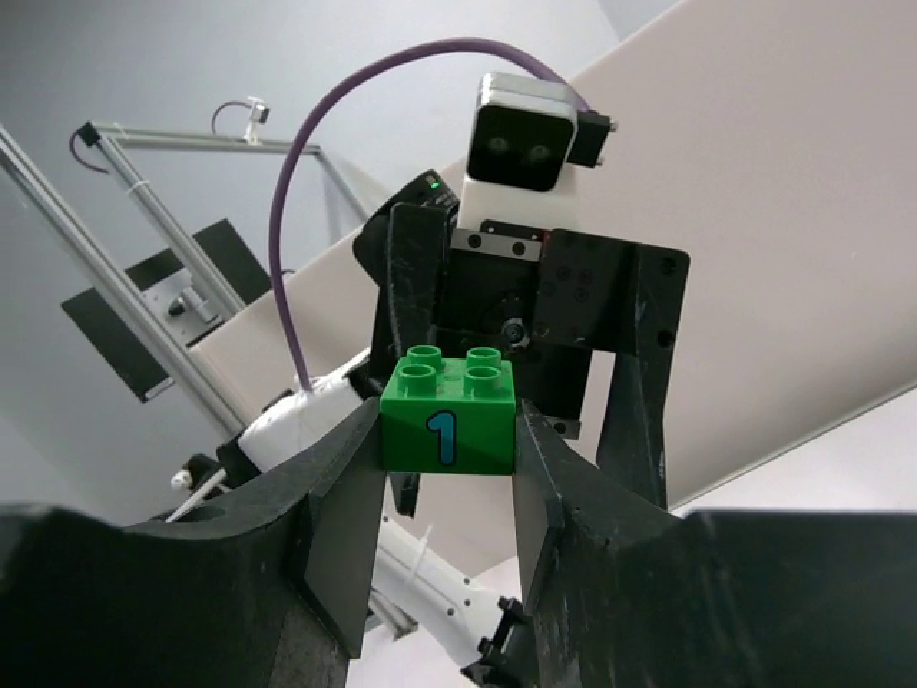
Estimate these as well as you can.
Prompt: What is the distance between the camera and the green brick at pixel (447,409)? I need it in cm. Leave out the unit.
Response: 13

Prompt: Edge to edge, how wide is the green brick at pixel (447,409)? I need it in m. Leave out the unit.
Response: 0.03

